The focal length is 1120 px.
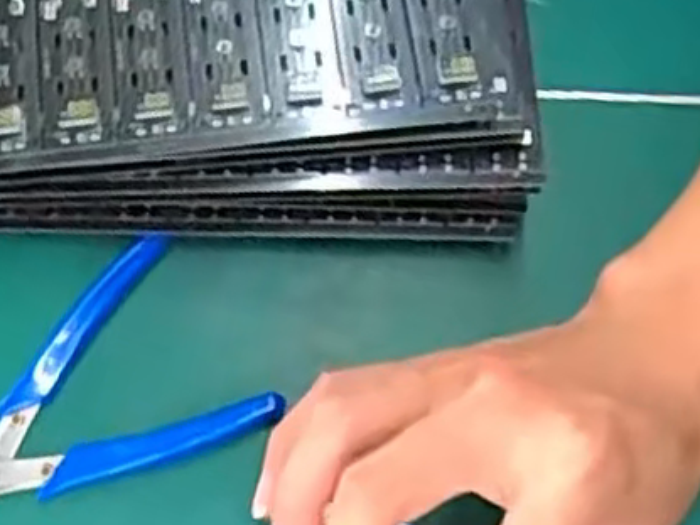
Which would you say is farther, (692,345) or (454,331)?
(454,331)

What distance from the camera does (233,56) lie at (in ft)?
1.209

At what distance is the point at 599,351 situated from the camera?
34.3 cm

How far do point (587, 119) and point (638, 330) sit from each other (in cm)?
11.5

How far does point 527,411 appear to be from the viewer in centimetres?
30.5

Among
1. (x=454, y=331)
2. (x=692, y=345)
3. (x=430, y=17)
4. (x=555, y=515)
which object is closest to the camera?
(x=555, y=515)

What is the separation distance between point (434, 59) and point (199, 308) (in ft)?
0.401

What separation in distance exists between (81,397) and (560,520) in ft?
0.584

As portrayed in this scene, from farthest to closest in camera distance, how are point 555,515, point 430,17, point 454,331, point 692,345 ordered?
1. point 454,331
2. point 430,17
3. point 692,345
4. point 555,515

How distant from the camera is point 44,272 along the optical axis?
40.1 cm

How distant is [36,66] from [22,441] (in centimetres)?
13.0

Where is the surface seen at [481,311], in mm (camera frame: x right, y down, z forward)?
(47, 17, 418)

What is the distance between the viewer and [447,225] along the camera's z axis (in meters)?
0.408

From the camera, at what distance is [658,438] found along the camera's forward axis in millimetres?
318

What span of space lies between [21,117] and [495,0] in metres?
0.168

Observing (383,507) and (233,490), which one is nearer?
(383,507)

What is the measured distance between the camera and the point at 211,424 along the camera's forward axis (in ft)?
1.277

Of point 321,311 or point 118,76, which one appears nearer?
point 118,76

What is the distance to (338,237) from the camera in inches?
16.14

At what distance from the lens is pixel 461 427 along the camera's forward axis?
0.305 meters

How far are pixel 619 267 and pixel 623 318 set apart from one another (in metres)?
0.022

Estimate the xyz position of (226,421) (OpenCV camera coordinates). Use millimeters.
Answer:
(-43, 54, 390)

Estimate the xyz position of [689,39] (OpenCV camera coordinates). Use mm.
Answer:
(131, -88, 449)
